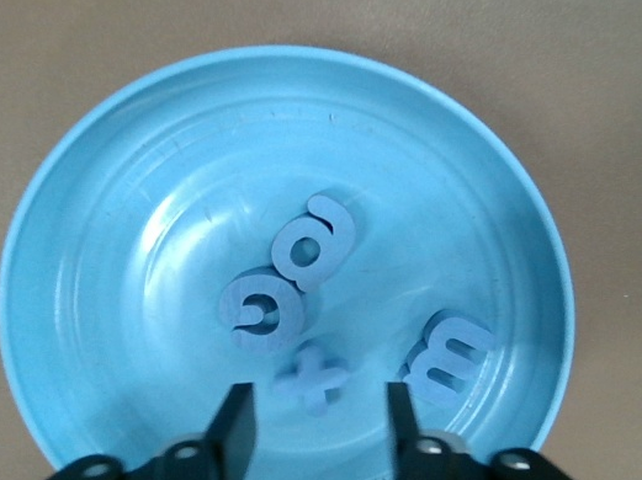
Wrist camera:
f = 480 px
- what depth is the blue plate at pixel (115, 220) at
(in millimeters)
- 173 mm
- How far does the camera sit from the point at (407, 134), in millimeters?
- 161 mm
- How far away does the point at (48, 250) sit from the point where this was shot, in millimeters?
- 169 mm
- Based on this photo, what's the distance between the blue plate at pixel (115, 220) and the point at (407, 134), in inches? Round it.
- 4 in
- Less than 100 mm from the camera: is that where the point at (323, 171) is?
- no
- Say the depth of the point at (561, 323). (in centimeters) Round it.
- 16 cm
